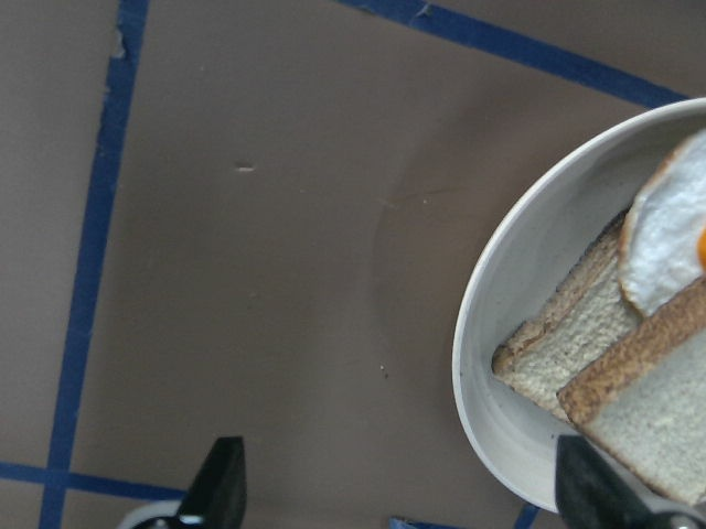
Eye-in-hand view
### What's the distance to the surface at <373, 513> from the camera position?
26.9 cm

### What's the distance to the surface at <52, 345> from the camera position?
21.9 cm

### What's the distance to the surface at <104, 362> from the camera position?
22.4 cm

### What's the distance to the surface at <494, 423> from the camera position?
24.0 cm

